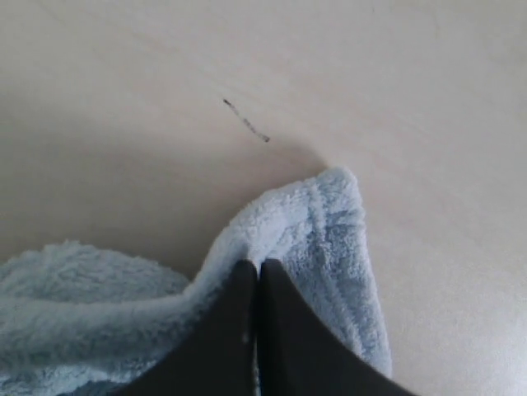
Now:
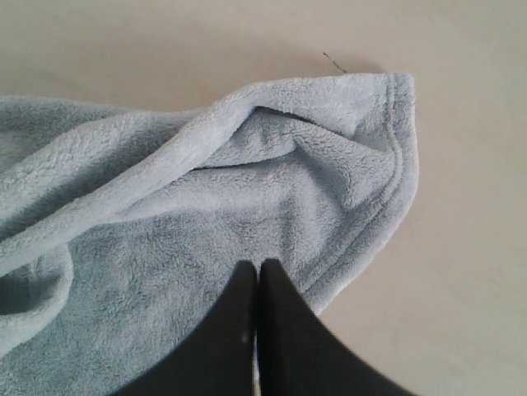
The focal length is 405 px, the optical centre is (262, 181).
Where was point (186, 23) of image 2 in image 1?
out of view
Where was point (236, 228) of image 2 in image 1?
out of view
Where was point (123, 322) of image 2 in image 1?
out of view
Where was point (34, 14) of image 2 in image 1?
out of view
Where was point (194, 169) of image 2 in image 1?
out of view
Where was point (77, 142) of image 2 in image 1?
out of view
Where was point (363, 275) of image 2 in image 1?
out of view
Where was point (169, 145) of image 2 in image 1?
out of view
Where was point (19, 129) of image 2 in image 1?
out of view
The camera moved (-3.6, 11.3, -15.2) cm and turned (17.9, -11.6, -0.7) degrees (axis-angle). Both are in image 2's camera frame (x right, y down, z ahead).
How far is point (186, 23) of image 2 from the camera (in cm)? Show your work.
Same point in image 1: out of view, so can't triangulate
Estimated depth ≈ 30.4 cm
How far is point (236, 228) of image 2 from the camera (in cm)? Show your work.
Same point in image 1: out of view, so can't triangulate
Estimated depth ≈ 26.6 cm
